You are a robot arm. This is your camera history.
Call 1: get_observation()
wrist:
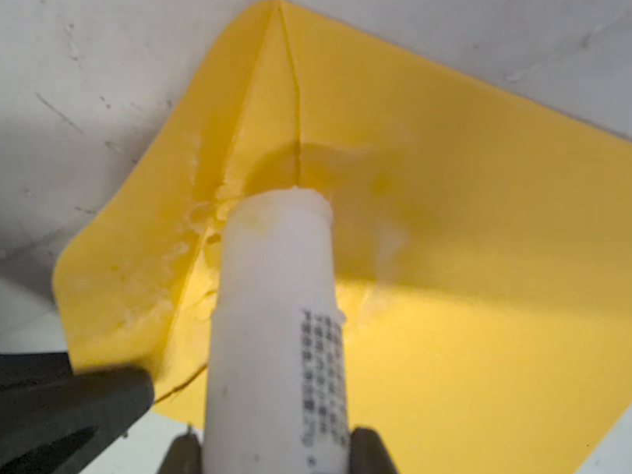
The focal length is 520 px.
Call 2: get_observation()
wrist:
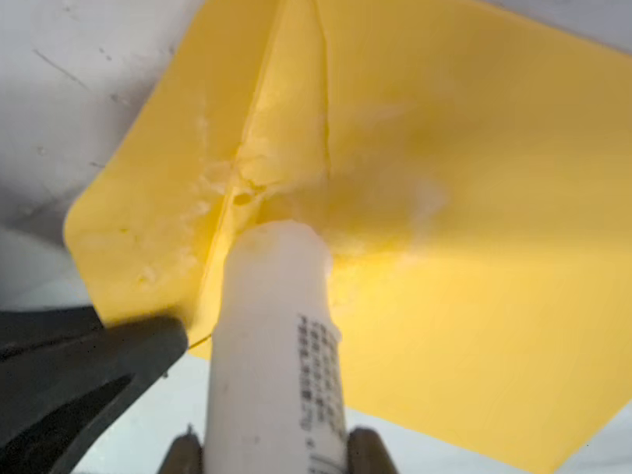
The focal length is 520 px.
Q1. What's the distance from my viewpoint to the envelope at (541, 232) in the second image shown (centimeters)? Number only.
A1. 11.8

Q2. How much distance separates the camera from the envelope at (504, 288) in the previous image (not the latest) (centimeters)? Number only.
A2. 12.9

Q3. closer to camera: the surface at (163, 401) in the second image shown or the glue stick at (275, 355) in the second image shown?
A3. glue stick at (275, 355) in the second image shown

